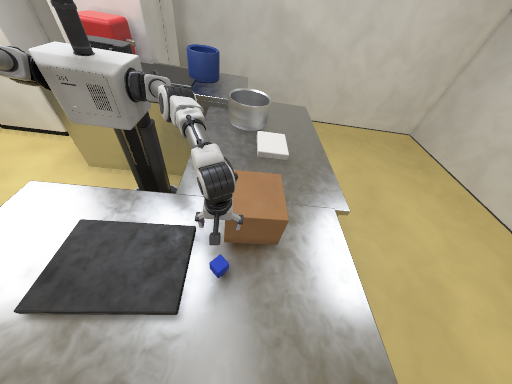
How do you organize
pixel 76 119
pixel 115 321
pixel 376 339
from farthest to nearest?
pixel 76 119
pixel 376 339
pixel 115 321

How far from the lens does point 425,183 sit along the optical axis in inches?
109.60

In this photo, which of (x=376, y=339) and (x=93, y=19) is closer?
(x=376, y=339)

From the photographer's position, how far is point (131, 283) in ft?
1.945

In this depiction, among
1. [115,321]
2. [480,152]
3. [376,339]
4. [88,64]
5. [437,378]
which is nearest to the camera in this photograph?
[115,321]

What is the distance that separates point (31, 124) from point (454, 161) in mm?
5836

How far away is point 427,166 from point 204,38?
3.989 metres

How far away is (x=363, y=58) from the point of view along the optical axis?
2.954 metres

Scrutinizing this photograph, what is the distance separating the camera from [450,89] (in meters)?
3.216

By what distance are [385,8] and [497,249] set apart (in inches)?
127.70

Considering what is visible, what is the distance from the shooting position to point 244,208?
0.667 m

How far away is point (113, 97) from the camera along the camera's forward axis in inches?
30.97

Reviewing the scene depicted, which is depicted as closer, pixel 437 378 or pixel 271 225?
pixel 271 225

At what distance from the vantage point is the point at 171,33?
2151 millimetres

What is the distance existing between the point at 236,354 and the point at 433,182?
3.577 meters

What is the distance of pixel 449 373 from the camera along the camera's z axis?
1.288 m

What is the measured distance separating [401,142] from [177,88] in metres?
4.296

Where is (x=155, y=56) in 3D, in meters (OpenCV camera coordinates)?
(-0.960, -1.294, 1.831)

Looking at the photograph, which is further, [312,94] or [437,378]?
[312,94]

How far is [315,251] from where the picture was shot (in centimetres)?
79.6

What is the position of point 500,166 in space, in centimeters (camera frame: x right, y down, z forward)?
(320.7, -33.5, 251.4)

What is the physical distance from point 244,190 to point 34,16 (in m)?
2.913

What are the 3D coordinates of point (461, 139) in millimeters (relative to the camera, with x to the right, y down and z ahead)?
(3202, -818, 2986)
